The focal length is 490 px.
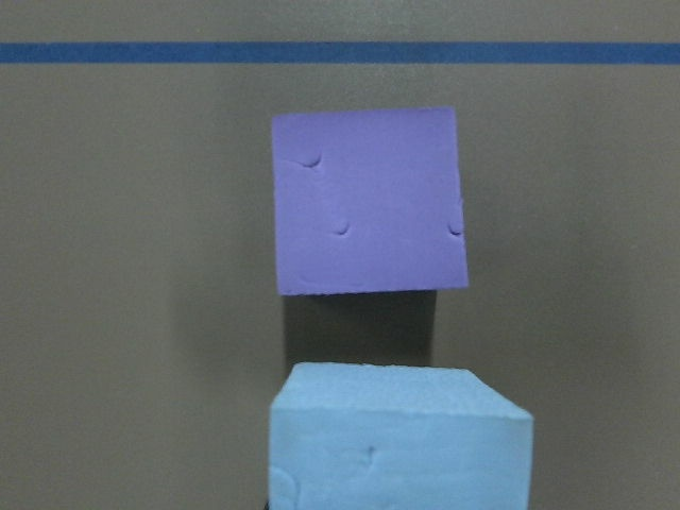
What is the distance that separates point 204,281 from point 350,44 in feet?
0.41

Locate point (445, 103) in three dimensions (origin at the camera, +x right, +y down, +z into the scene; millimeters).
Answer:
(48, -68, 221)

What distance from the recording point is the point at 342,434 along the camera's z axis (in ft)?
0.39

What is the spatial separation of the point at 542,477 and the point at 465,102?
0.546 feet

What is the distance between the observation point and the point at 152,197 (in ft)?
0.73

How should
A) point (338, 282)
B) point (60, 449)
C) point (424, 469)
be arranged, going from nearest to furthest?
1. point (424, 469)
2. point (338, 282)
3. point (60, 449)

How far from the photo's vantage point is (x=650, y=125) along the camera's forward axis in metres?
0.22

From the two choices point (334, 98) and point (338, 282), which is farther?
point (334, 98)

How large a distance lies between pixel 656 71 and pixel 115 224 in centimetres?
25.3

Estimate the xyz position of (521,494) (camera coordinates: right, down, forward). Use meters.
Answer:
(0.044, 0.059, 0.120)

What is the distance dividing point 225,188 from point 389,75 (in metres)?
0.09

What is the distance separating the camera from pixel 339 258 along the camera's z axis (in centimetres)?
15.6

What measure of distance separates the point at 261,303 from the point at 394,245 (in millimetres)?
84

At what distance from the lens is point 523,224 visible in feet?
0.71

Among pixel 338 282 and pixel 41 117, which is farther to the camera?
pixel 41 117

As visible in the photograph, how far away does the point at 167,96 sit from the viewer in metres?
0.23

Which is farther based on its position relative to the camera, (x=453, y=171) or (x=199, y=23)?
(x=199, y=23)

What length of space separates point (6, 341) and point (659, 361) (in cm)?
28.7

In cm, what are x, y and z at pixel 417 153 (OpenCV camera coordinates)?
(2.5, -3.2, 15.9)

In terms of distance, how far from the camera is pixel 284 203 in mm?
158

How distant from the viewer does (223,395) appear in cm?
21.4

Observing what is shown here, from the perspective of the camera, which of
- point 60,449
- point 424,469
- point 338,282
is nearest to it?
point 424,469

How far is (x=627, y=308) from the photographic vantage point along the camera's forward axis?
21.2 centimetres
